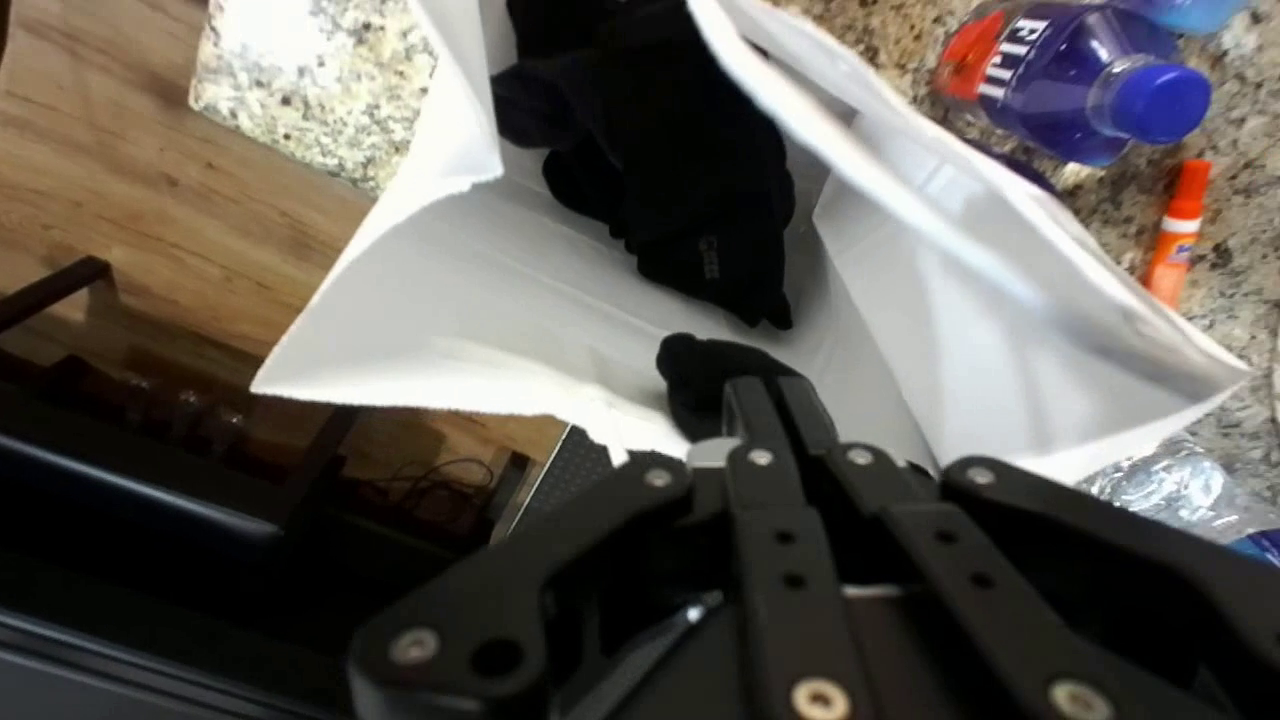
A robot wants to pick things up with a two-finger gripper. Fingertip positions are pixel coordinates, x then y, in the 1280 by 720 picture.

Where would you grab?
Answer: [[1140, 224], [1206, 209]]

